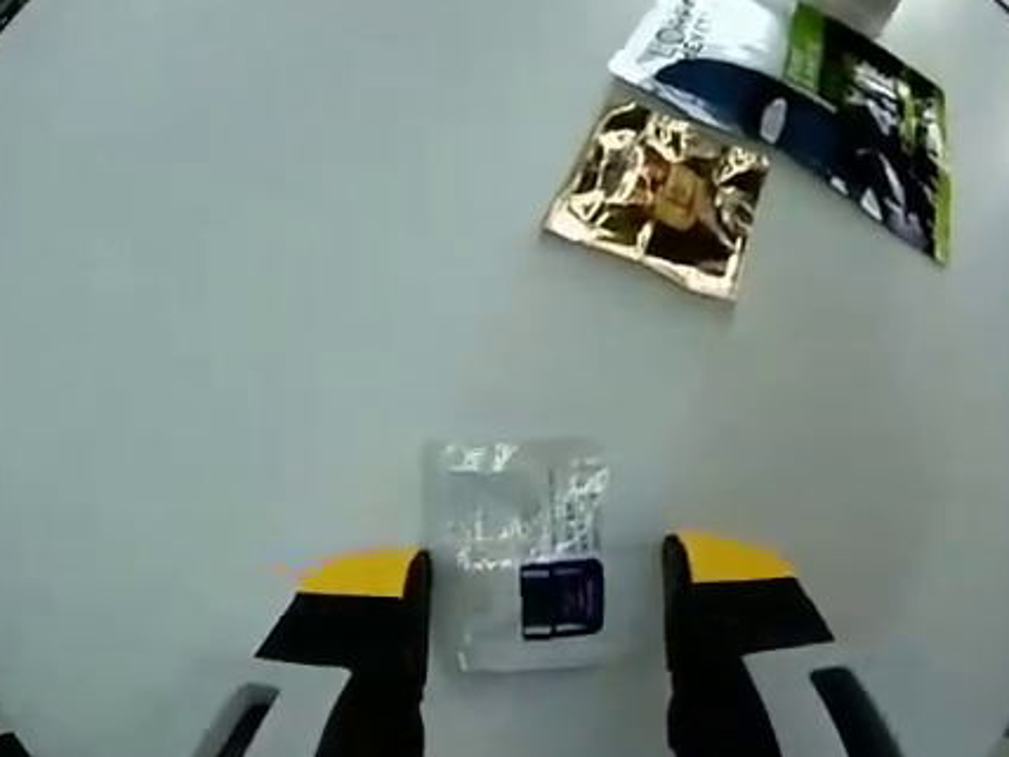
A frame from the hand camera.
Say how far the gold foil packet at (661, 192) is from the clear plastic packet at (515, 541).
11.6 centimetres
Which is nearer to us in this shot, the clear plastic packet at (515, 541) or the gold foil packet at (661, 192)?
The clear plastic packet
